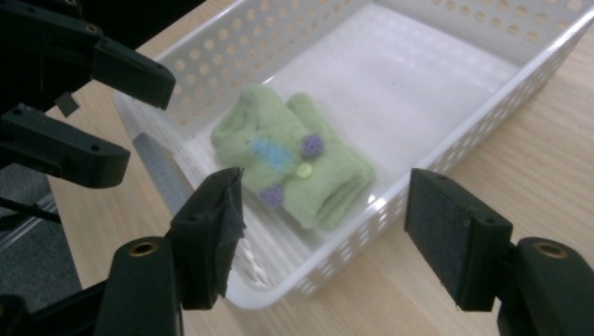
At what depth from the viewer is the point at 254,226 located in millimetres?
241

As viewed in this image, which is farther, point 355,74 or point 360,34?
point 360,34

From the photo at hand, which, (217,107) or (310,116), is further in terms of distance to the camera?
(217,107)

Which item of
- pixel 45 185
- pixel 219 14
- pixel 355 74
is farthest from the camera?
pixel 45 185

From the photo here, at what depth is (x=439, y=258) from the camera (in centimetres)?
8.3

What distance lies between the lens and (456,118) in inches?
9.60

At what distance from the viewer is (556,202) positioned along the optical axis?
0.647 ft

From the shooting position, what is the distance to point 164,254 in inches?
2.50

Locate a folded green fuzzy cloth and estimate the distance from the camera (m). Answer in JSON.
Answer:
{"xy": [293, 161], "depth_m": 0.209}

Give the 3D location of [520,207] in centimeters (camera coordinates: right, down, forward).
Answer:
(14.9, 2.7, 20.1)

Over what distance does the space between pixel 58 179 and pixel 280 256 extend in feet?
0.88

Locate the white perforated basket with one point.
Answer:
(447, 133)

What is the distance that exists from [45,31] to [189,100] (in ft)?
0.44

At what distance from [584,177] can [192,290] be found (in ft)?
0.83

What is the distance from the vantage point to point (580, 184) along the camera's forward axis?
7.83 inches

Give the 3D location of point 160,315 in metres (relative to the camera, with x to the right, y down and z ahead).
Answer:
(-0.022, 0.024, 0.050)

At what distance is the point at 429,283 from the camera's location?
7.59 inches

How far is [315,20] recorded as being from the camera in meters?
0.31

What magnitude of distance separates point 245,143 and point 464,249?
16.5 centimetres
